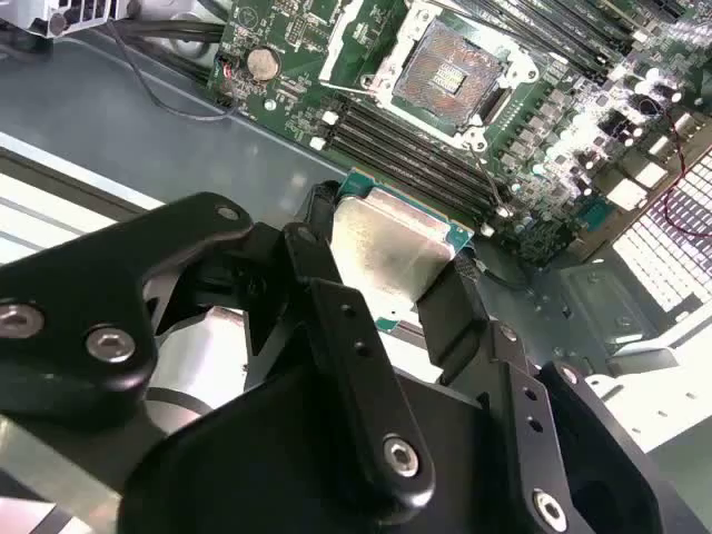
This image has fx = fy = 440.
The camera is separated from the spot at pixel (x=264, y=353) by 10.3 centimeters.
The scene depth at the spot at pixel (x=138, y=280) is 7.6 centimeters.
The distance between the lens and the spot at pixel (x=134, y=78) is 27.8 centimeters.
Comparing the cpu near (x=392, y=246) and the green board near (x=284, y=50), the more distant object is the green board.
